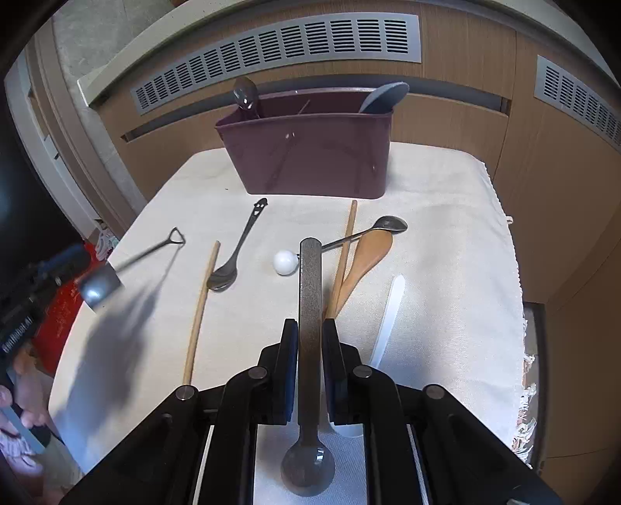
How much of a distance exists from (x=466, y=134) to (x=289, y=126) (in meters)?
0.279

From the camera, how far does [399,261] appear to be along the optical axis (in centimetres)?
19.5

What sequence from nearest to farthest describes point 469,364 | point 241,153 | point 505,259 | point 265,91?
point 469,364
point 505,259
point 241,153
point 265,91

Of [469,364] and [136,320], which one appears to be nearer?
[469,364]

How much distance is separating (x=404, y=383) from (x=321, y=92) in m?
0.289

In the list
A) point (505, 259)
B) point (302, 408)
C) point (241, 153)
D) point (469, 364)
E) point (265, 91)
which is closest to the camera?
point (302, 408)

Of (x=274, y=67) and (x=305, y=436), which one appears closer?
(x=305, y=436)

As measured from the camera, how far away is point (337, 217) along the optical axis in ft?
0.789

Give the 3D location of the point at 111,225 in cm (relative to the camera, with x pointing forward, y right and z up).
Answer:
(59.2, -66.2, 12.6)

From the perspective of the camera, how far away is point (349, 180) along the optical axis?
0.775 ft

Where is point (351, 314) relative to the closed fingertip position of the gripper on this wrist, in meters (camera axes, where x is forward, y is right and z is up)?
(0.046, 0.031, -0.002)

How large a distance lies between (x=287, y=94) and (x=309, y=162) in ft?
0.335

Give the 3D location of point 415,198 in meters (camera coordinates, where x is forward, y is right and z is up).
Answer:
(0.238, 0.118, 0.071)

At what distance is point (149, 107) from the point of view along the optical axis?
0.353m

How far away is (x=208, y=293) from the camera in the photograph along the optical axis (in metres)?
0.212

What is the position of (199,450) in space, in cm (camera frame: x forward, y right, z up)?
(5.3, -3.5, -6.1)

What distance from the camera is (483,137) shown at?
257mm

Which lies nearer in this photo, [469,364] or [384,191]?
[469,364]

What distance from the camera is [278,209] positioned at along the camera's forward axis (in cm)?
26.5

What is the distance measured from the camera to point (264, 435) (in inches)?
5.11

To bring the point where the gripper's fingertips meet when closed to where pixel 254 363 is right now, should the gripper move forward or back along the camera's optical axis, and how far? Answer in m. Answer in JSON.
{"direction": "forward", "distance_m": 0.035}

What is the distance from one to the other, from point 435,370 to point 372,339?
0.170 feet

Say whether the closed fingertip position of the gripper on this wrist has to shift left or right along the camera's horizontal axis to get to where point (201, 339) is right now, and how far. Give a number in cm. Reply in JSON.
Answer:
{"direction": "left", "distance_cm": 9.3}

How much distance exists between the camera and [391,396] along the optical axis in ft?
0.214

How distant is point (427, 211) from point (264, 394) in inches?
8.91

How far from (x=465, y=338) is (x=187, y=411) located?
0.175 meters

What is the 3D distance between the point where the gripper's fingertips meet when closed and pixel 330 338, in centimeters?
2.8
